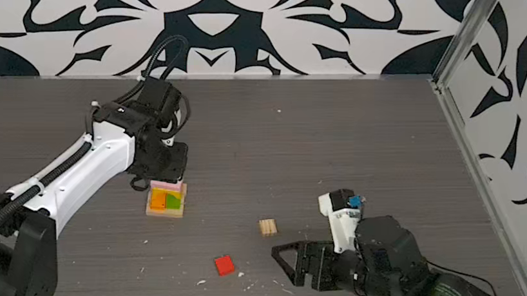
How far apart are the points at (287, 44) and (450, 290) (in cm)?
75.4
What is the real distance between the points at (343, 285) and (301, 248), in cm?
7.4
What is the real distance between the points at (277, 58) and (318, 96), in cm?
14.2
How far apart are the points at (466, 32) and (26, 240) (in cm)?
109.7
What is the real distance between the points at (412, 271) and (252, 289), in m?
0.354
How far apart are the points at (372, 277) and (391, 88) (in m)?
0.719
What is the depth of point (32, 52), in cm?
121.7
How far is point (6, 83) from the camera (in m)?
1.260
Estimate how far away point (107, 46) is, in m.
1.213
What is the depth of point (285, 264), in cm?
73.9
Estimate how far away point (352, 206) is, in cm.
72.3
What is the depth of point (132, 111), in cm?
67.5
